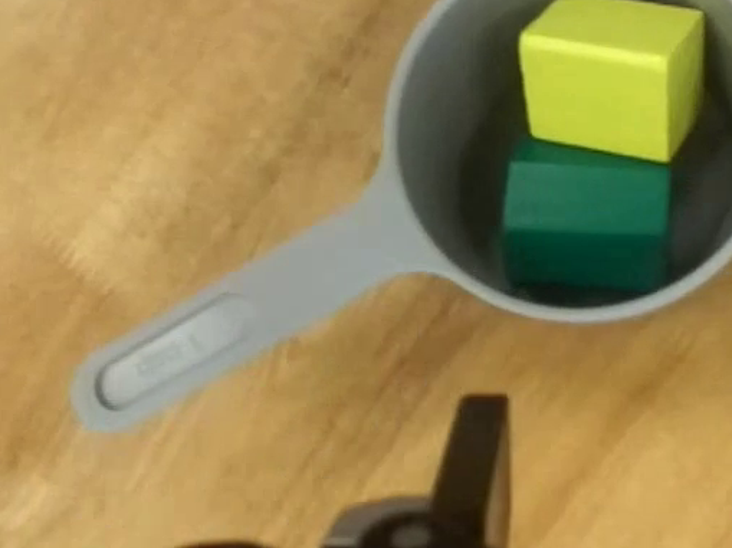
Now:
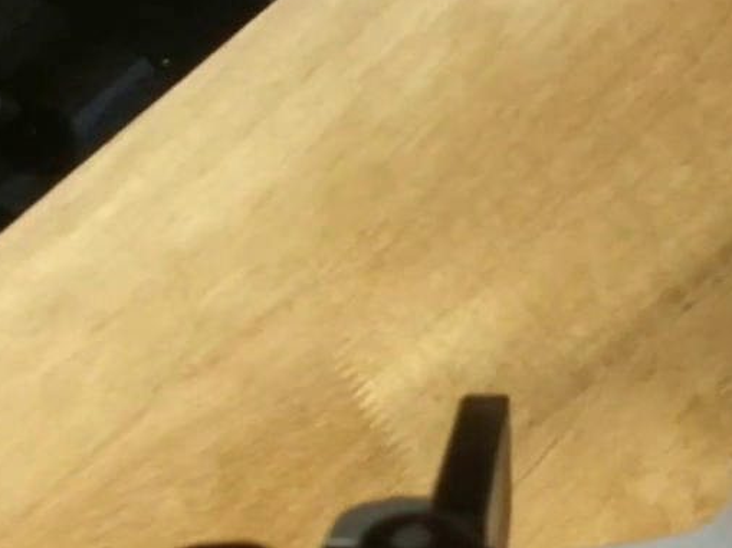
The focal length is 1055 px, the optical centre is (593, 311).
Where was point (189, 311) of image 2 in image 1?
out of view
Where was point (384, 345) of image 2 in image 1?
[78, 205]
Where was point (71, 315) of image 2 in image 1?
out of view
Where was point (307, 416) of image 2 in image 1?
[20, 294]
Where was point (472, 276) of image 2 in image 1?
[144, 117]
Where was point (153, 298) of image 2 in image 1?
out of view
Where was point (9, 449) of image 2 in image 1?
out of view
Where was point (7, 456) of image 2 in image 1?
out of view
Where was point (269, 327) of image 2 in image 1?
out of view
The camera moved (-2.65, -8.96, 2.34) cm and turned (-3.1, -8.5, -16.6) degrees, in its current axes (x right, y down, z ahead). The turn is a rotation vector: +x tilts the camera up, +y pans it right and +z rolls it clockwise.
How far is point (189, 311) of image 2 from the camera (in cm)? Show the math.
In image 1: out of view, so can't triangulate
Depth ≈ 30.3 cm
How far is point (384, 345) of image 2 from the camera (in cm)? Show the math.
In image 1: (78, 205)
Lens distortion: small
Corrected for the turn = (78, 205) rotated by (3.1, 8.5, 16.6) degrees = (310, 40)
Shift in y = 40 - 345 = -305 px
Pixels from centre = 40 - 311 = -271 px
Depth = (focal length × move down - pixels from centre × move ahead) / shift = (1055 × (-8.96) - (-271) × 2.34) / (-305) = (-9452.8 - (-634.14)) / (-305) = -8818.66 / (-305) = 28.9 cm
